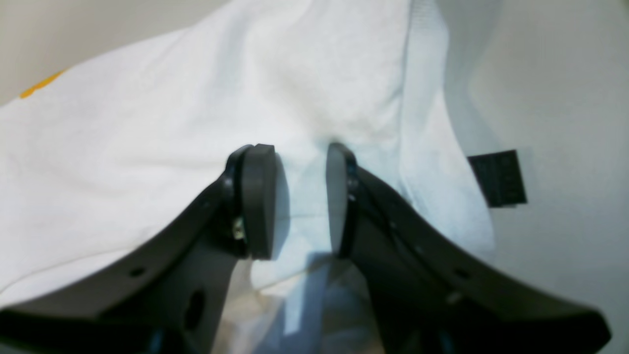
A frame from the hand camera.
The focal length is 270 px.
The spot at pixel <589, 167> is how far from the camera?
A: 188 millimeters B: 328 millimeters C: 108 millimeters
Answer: C
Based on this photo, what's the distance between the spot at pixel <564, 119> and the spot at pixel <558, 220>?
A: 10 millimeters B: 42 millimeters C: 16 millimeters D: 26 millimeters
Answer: B
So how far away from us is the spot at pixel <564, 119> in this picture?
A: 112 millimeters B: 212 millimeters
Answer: A
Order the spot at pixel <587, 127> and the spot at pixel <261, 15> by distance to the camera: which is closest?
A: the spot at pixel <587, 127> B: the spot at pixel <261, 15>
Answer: A
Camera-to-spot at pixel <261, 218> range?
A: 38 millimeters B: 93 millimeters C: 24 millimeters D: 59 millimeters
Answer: B
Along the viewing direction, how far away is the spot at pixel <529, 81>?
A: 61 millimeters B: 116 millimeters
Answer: B
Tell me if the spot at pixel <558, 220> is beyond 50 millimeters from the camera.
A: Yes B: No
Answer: A
